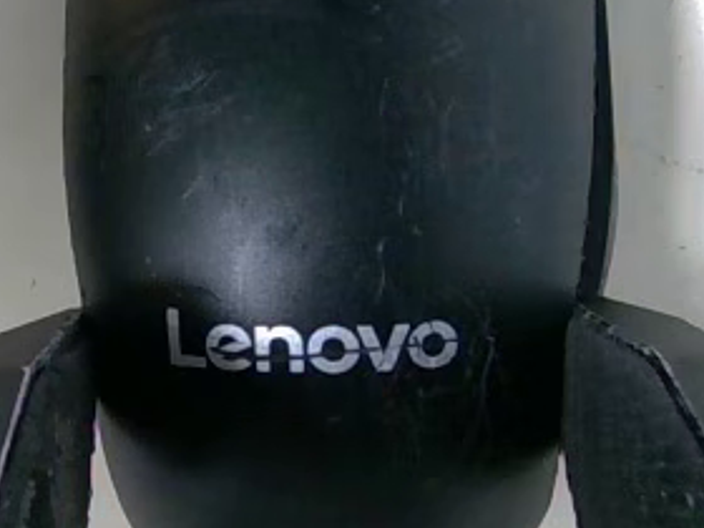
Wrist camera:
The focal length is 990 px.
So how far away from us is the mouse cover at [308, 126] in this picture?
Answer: 3.4 in
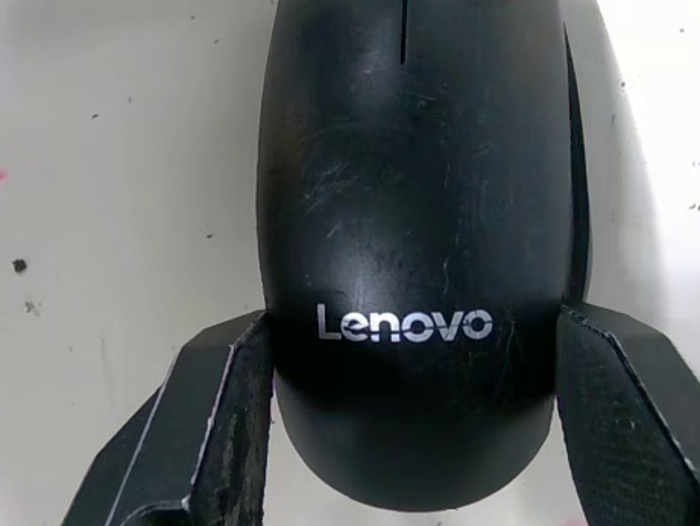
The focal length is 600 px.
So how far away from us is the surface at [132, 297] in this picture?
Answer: 5.1 in
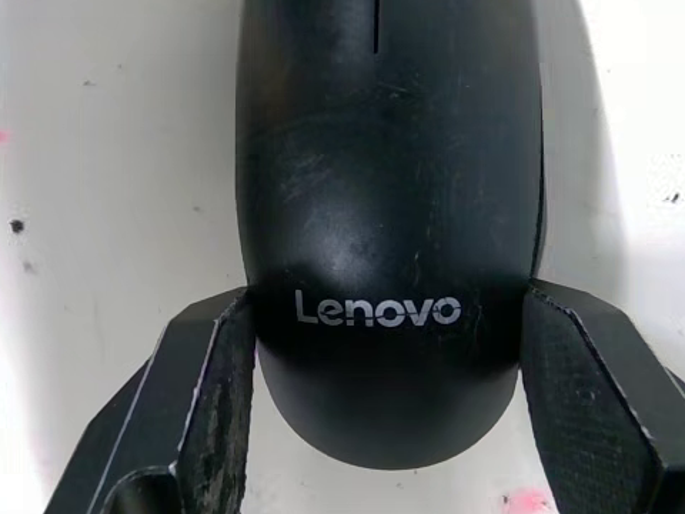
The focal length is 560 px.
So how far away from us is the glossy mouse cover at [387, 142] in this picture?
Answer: 3.4 in
